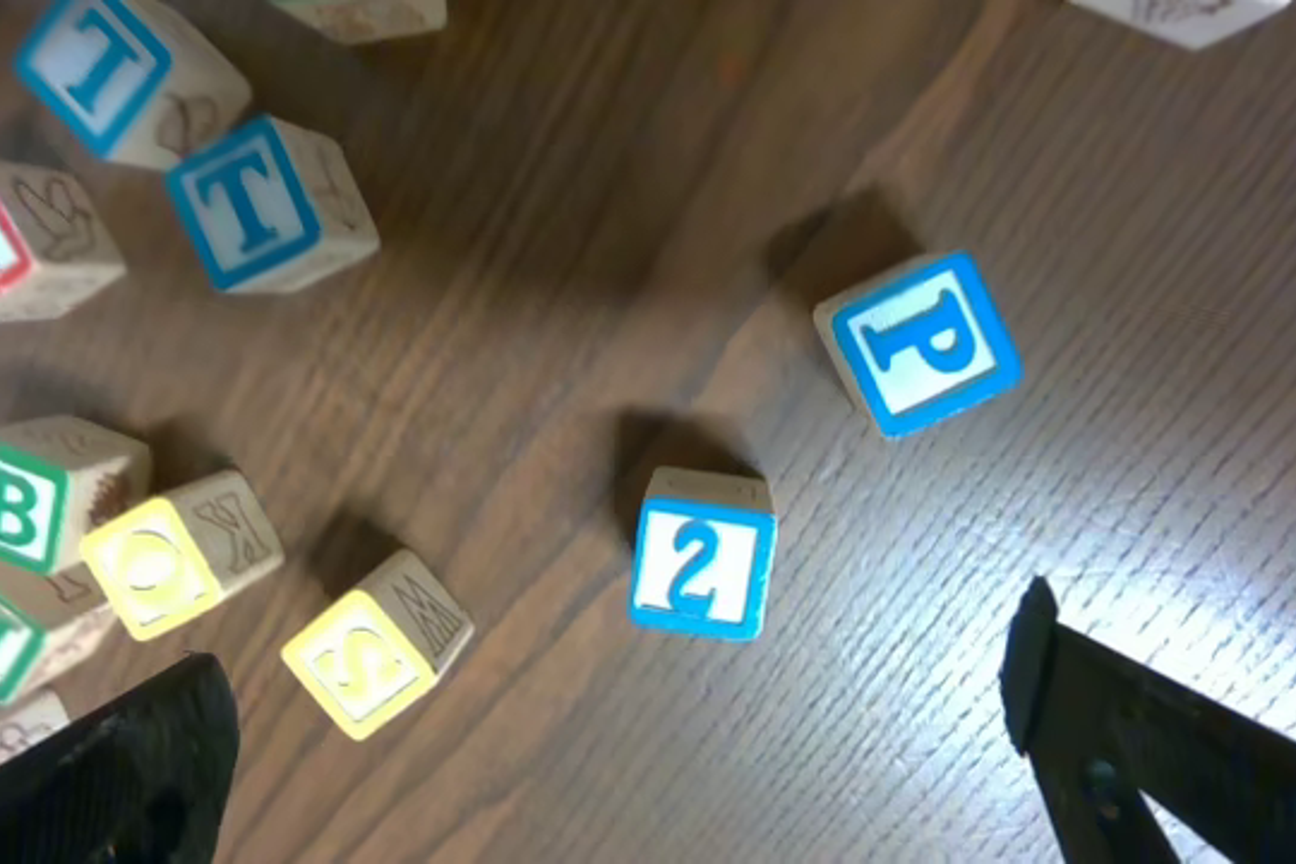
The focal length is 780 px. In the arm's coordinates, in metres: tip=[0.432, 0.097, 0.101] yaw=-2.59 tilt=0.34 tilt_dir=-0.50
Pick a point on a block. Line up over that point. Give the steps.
Block: pixel (262, 190)
Going straight down, the gripper lands at: (671, 540)
Gap right in the picture ≈ -0.091 m
Gap up in the picture ≈ 0.075 m
Picture right, in the arm's axes = (cos(yaw), sin(yaw)) = (cos(-2.59), sin(-2.59)) = (-0.852, -0.524)
Picture up, in the arm's axes = (-sin(yaw), cos(yaw)) = (0.524, -0.852)
Move = gap right * picture right + gap up * picture up = -0.091 * (-0.852, -0.524) + 0.075 * (0.524, -0.852) = (0.117, -0.016) m
Goal = tip + move = (0.432, 0.097) + (0.117, -0.016) = (0.549, 0.081) m
Distance to move = sqrt(0.117^2 + (-0.016)^2) = 0.118 m
Lined up before the move (within 0.02 m)? 0.118 >= 0.02, so no
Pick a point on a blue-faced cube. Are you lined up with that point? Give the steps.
Blue-faced cube: pixel (913, 332)
Going straight down, the gripper lands at: (671, 540)
Gap right in the picture ≈ 0.048 m
Gap up in the picture ≈ 0.046 m
Picture right, in the arm's axes = (cos(yaw), sin(yaw)) = (cos(-2.59), sin(-2.59)) = (-0.852, -0.524)
Picture up, in the arm's axes = (-sin(yaw), cos(yaw)) = (0.524, -0.852)
Move = gap right * picture right + gap up * picture up = 0.048 * (-0.852, -0.524) + 0.046 * (0.524, -0.852) = (-0.017, -0.064) m
Goal = tip + move = (0.432, 0.097) + (-0.017, -0.064) = (0.415, 0.033) m
Distance to move = sqrt((-0.017)^2 + (-0.064)^2) = 0.066 m
Lined up (within 0.02 m)? 0.066 >= 0.02, so no
